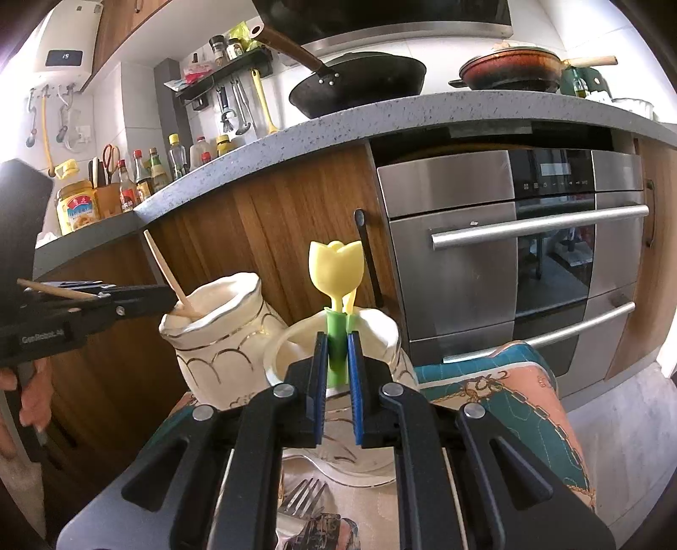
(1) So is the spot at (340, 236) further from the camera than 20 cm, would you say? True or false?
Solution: True.
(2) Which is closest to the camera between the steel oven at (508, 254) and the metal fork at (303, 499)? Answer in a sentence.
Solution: Between the steel oven at (508, 254) and the metal fork at (303, 499), the one more in the foreground is the metal fork.
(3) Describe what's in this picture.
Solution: A gripper is in a kitchen in front of cream jars on a patterned surface, with a built-in oven, wooden cabinets and a counter holding pans and bottles behind them.
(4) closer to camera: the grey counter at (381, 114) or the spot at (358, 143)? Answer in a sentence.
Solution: Of the grey counter at (381, 114) and the spot at (358, 143), nearest the camera position is the grey counter at (381, 114).
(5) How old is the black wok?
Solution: I can't tell the wok's age from the photo.
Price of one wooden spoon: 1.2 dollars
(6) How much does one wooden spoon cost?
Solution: 1.2 dollars
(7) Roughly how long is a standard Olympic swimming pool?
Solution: An Olympic swimming pool is 50 metres long.
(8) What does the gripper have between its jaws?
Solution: A yellow tulip-shaped item with a green handle
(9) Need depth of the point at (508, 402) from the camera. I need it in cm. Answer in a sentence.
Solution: The z-distance from the camera to the point at (508, 402) is 17.1 cm.
